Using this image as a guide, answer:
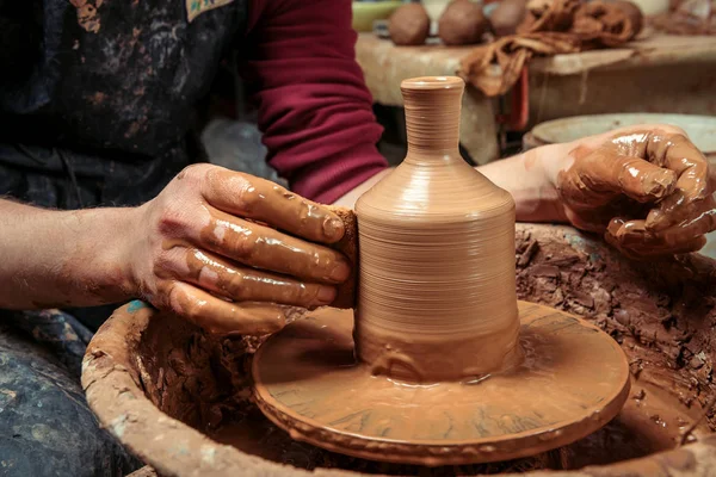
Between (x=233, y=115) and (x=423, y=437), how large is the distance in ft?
11.5

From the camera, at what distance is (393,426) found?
0.92 m

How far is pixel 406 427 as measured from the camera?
91 centimetres

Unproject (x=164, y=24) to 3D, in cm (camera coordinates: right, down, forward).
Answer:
(-41, -45, 153)

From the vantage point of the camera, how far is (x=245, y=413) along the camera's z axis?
1.36 metres

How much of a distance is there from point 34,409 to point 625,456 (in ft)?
3.17

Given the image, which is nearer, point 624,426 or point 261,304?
point 261,304

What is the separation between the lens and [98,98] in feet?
4.97

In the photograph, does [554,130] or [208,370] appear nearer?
[208,370]

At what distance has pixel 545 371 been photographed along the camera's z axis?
105 cm

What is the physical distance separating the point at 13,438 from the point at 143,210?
40 centimetres

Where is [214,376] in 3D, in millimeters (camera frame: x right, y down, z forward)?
(-268, 257, 1360)

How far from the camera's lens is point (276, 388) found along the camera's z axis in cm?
104

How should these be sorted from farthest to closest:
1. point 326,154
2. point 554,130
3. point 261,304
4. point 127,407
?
point 554,130 → point 326,154 → point 261,304 → point 127,407

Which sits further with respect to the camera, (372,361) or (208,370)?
(208,370)

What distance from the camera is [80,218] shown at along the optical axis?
1.19 metres

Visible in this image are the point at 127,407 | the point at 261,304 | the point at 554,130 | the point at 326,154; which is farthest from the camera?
the point at 554,130

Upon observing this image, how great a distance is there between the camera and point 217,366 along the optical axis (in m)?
1.37

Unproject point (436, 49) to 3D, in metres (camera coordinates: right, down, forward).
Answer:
(0.36, -0.88, 3.39)

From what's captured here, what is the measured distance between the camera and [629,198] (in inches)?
49.0

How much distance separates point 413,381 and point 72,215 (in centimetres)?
62

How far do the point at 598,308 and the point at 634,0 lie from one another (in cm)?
328

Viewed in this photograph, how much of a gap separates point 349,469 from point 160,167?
97 cm
